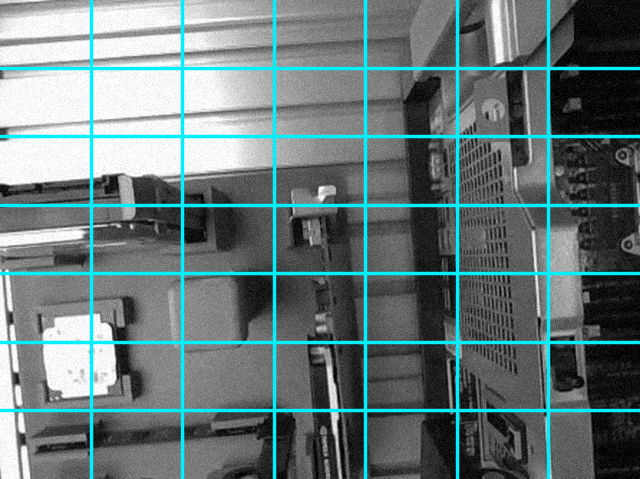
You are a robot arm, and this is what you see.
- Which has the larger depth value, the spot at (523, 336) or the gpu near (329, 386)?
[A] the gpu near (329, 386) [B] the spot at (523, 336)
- A
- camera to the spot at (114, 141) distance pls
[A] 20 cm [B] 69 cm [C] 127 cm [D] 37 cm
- D
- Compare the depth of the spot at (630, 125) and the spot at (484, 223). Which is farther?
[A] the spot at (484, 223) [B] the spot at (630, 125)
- B
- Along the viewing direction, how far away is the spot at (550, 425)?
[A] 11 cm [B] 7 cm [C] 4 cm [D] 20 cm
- D
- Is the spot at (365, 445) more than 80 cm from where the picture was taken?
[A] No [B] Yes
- A
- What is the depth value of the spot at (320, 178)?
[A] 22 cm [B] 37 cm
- B
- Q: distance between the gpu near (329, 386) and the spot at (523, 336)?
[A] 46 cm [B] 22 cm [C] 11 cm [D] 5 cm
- C
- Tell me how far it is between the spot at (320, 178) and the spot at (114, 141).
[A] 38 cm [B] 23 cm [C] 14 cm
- C
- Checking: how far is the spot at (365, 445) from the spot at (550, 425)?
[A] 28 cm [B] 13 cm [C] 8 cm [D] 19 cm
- D
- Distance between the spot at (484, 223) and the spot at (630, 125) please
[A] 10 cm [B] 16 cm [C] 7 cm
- B
